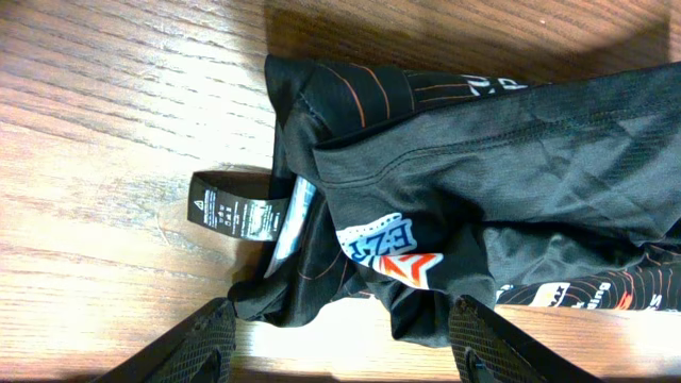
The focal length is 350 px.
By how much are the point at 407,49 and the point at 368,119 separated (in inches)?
1.52

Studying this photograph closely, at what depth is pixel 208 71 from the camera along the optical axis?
0.14m

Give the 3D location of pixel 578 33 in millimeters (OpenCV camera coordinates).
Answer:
(104, -70, 151)

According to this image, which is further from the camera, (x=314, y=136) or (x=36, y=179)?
(x=36, y=179)

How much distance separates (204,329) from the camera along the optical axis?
7.6 centimetres

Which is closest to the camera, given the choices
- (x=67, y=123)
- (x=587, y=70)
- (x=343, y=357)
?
(x=67, y=123)

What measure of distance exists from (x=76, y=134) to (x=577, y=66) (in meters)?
0.23

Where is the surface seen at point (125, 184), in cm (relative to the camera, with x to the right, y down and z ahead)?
(-10.3, -0.4, 16.2)

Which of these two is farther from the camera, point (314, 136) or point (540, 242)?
point (540, 242)

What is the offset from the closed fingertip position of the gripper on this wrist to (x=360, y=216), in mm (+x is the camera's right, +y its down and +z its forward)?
(8, -23, 54)

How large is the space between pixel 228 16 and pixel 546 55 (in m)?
0.14

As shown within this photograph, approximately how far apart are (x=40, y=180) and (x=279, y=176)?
107mm

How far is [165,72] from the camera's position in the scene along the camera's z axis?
0.14m

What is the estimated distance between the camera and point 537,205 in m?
0.17

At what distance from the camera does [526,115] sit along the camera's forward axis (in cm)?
14.0

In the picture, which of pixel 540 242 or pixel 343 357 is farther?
pixel 343 357

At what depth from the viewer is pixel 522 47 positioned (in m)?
0.15

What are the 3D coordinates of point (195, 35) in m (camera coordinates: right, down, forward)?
(-0.056, -0.059, 0.130)

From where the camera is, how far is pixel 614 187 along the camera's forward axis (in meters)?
0.17

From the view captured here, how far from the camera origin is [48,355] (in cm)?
22.5

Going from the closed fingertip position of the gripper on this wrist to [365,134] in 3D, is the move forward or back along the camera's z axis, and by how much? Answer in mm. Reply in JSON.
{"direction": "forward", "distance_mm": 36}

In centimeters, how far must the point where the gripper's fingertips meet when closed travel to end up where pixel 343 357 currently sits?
20.9

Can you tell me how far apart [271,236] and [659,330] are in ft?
1.30

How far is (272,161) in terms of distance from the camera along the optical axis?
0.17 metres

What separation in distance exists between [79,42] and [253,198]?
3.66 inches

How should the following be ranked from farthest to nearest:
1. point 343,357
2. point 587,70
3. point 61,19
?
point 343,357, point 587,70, point 61,19

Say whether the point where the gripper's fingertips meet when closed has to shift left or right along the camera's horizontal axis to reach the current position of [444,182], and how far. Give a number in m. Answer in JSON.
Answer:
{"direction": "right", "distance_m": 0.046}
